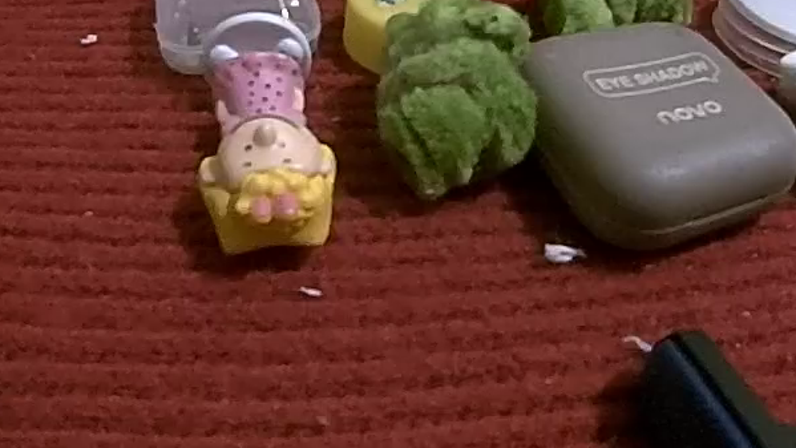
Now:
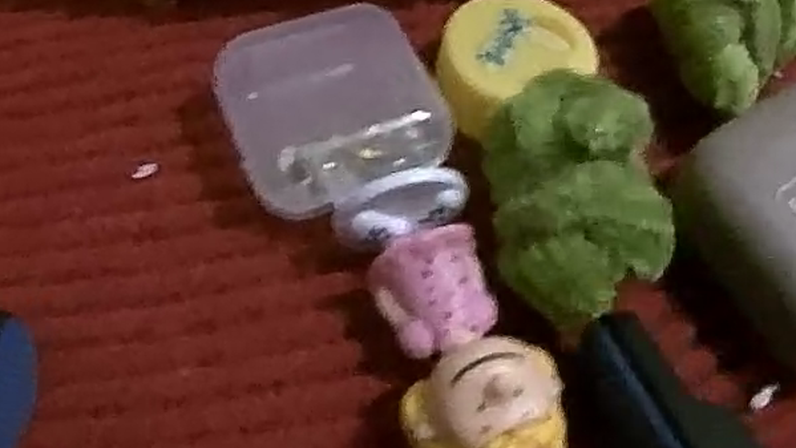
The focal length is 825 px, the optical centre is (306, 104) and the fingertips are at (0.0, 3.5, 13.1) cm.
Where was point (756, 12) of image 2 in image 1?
out of view
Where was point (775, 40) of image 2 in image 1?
out of view
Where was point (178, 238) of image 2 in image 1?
[98, 78]
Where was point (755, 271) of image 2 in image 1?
[561, 139]
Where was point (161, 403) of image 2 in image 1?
[37, 164]
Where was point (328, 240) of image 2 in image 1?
[204, 89]
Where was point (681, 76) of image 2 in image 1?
[541, 23]
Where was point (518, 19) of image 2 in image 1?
out of view
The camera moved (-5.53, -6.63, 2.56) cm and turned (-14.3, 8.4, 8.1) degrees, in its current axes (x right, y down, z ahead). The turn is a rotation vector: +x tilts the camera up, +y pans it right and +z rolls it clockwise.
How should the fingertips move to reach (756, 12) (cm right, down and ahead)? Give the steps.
Same point in image 1: out of view, so can't triangulate
Depth by eye ≈ 14.9 cm
Right of the camera ≈ 9.2 cm
Down from the camera ≈ -1.9 cm
Offset = (right, down, depth) - fingertips = (9.2, -1.9, 14.9) - (0.0, 3.5, 13.1) = (9.2, -5.4, 1.8) cm
Between the fingers? no
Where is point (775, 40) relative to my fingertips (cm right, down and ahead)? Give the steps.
Same point in image 1: out of view, so can't triangulate
Depth by eye ≈ 15.3 cm
Right of the camera ≈ 9.9 cm
Down from the camera ≈ -1.4 cm
Offset = (right, down, depth) - fingertips = (9.9, -1.4, 15.3) - (0.0, 3.5, 13.1) = (9.9, -4.9, 2.2) cm
Between the fingers? no
